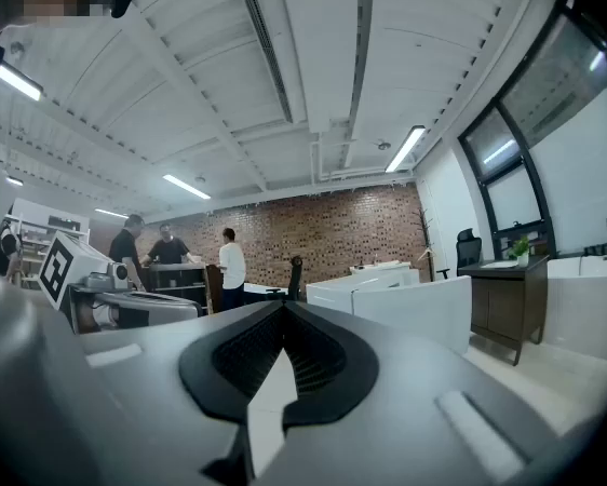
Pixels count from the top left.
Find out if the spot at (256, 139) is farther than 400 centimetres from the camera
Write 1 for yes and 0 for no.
0
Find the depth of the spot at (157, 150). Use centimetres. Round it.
174 centimetres or so.
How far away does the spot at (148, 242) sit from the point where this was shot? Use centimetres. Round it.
The spot at (148, 242) sits about 347 centimetres away.
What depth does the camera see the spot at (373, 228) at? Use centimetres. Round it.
323 centimetres or so.
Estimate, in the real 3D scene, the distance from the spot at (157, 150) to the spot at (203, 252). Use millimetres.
About 2403 millimetres.
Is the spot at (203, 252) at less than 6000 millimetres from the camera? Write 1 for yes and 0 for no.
1
